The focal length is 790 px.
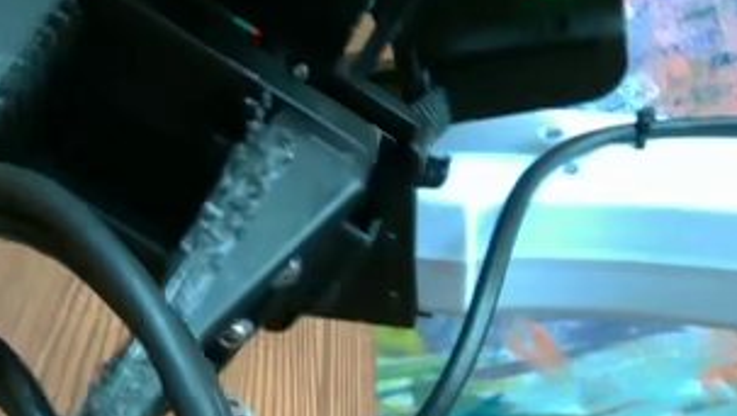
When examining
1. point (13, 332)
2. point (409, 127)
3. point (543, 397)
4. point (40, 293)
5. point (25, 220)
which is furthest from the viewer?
point (543, 397)

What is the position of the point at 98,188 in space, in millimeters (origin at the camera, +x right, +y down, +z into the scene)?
(-59, -4, 166)

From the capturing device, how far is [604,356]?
3.651 ft

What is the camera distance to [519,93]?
217mm

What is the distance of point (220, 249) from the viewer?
0.411 ft

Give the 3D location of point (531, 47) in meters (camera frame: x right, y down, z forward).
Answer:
(0.040, -0.040, 0.206)

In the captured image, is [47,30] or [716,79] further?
[716,79]

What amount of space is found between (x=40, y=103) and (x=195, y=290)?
5.2 centimetres

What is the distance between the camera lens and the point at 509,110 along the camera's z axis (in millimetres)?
223

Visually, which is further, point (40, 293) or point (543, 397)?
point (543, 397)

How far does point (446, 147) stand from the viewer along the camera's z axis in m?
0.247

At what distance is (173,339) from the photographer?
0.080 meters

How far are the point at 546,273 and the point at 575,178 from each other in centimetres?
3.0

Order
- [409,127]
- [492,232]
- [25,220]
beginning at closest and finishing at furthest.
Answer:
[25,220], [409,127], [492,232]

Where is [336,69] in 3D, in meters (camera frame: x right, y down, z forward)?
(-0.007, -0.028, 0.159)

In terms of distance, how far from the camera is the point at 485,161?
24.3cm

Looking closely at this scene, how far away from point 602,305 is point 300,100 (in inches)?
5.59

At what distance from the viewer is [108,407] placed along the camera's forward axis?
0.108 m

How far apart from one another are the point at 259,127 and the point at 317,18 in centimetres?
2.5

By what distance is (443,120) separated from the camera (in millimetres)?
223

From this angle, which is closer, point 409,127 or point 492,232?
point 409,127
